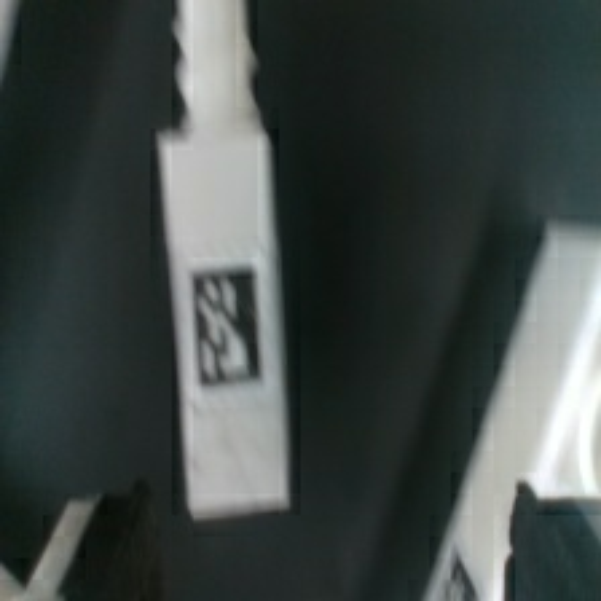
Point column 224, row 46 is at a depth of 129 mm.
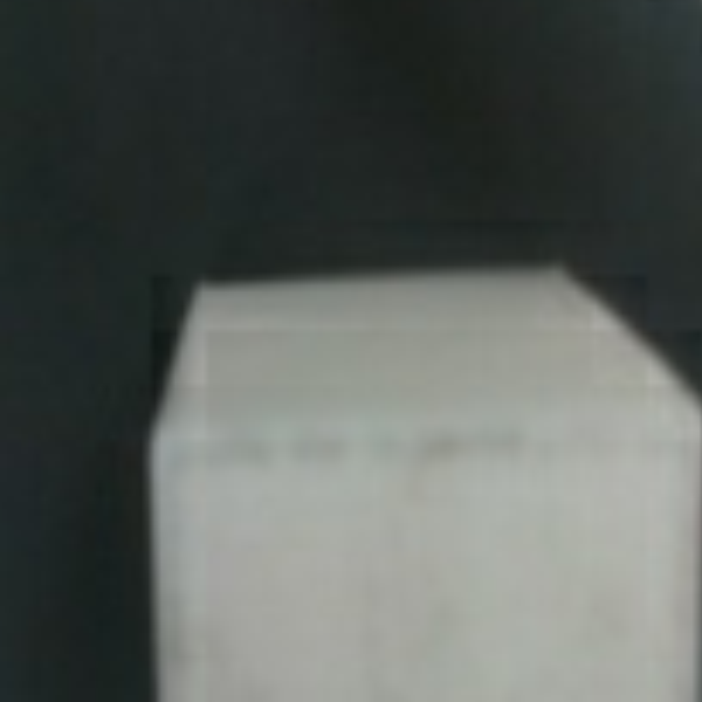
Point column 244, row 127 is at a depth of 87 mm.
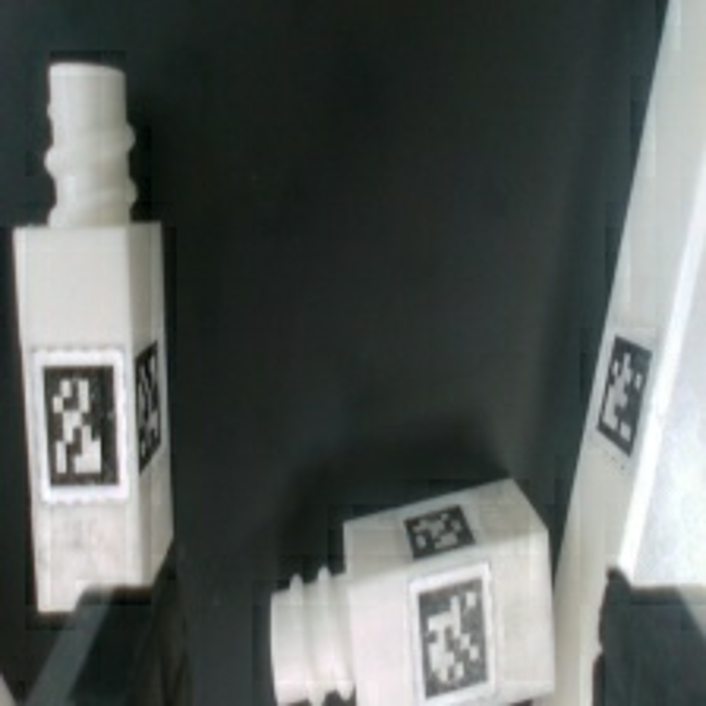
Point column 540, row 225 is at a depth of 174 mm.
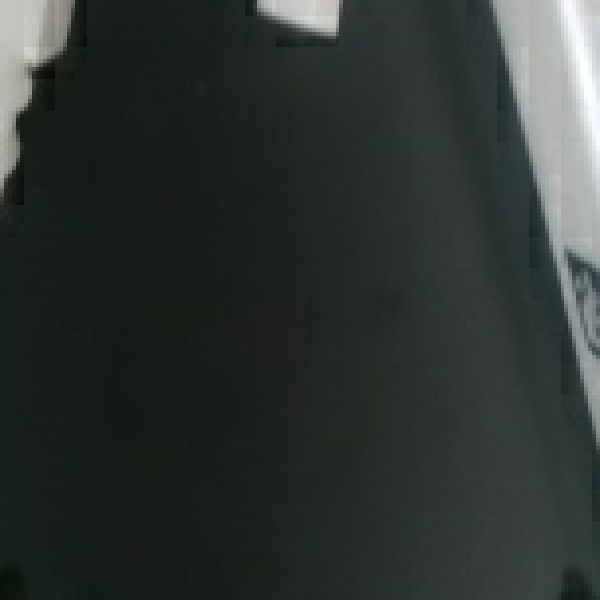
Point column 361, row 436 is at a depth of 186 mm.
